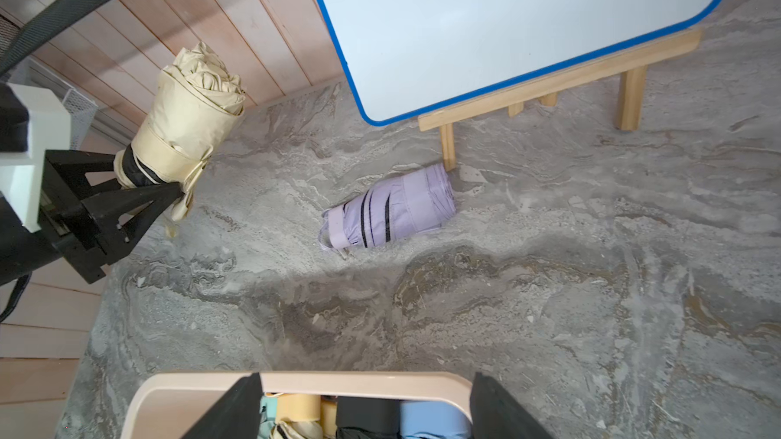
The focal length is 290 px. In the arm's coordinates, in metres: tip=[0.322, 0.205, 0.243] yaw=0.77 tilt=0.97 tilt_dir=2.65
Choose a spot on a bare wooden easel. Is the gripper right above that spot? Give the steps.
Bare wooden easel: at (629, 62)
Going straight down, the gripper lands at: (430, 384)
Error right in the image ≈ 0.174 m
Error up in the image ≈ 0.227 m
Image right, in the arm's axes = (cos(yaw), sin(yaw)) = (cos(0.77), sin(0.77)) = (0.718, 0.696)
Image up, in the arm's axes = (-sin(yaw), cos(yaw)) = (-0.696, 0.718)
Move = error right × image right + error up × image up = 0.174 × (0.718, 0.696) + 0.227 × (-0.696, 0.718) = (-0.033, 0.284) m
New position = tip + move = (0.322, 0.205) + (-0.033, 0.284) = (0.289, 0.489) m
Length of the move = √((-0.033)² + 0.284²) = 0.286 m
Lined up (within 0.02 m)? 0.286 ≥ 0.02, so no
